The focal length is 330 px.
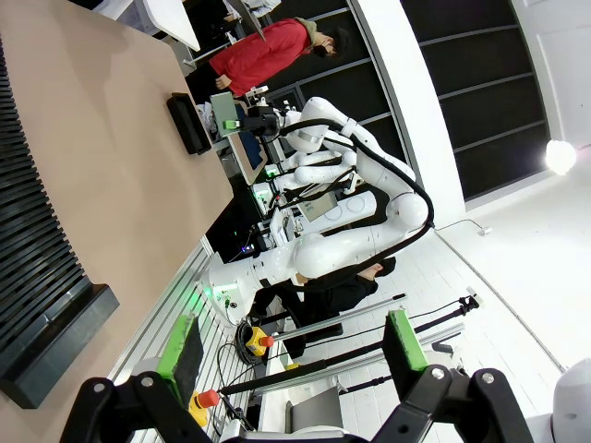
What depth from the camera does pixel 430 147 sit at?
4502 mm

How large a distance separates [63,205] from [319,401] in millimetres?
1046

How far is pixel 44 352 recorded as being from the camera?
8.69 inches

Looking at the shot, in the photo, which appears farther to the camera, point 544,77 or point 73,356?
point 544,77

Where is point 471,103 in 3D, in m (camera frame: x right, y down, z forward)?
(2.711, -1.889, 4.419)

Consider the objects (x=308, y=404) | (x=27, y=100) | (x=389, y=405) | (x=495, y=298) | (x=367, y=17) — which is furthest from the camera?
(x=367, y=17)

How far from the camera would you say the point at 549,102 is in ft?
13.577

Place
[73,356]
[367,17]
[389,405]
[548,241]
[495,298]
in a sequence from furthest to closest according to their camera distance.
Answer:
[367,17] > [548,241] > [495,298] > [389,405] > [73,356]

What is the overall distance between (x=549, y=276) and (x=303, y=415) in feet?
10.790

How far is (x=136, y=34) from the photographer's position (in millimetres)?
721

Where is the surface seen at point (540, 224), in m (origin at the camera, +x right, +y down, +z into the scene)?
(3.346, -0.025, 3.703)

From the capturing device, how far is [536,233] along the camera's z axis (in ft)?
11.866

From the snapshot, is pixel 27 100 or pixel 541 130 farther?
pixel 541 130

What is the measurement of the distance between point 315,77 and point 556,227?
3.958 meters

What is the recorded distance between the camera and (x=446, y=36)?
13.293 feet

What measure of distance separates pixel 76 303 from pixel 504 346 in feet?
10.476

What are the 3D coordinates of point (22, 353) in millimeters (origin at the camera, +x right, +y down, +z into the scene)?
(-239, 111, 208)

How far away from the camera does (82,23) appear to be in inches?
18.72

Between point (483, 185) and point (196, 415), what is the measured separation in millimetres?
5529

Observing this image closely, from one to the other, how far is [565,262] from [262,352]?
3.648 m

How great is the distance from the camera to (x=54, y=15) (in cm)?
38.4

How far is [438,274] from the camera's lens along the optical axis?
391.9 centimetres

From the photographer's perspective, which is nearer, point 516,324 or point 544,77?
point 516,324
